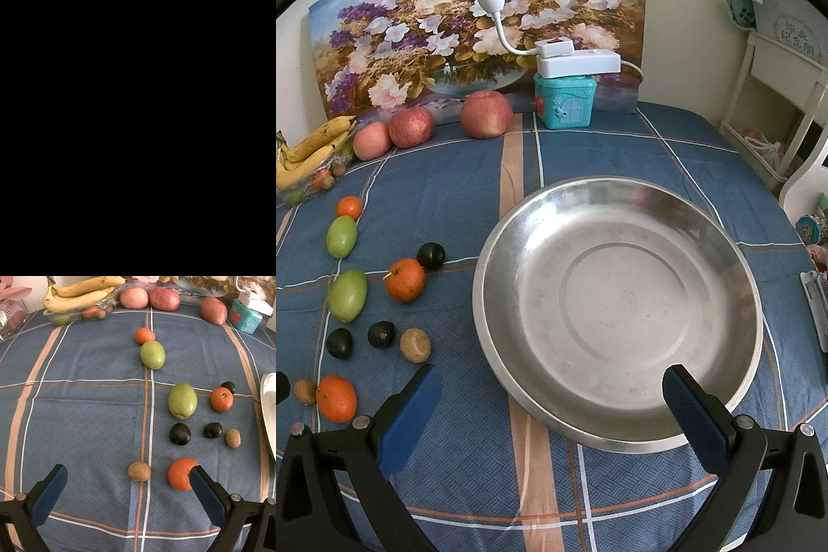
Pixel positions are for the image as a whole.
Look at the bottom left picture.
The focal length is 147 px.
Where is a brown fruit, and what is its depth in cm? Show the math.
Position in the image: (139, 471)
Endpoints: (127, 471), (151, 471)
Apparent size = 151 - 127 = 24 px
True size: about 2.7 cm
Depth = focal length * true size / apparent size = 147 * 2.7 / 24 = 16.5 cm
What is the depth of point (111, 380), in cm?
22.3
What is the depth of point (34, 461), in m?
0.189
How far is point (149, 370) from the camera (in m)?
0.224
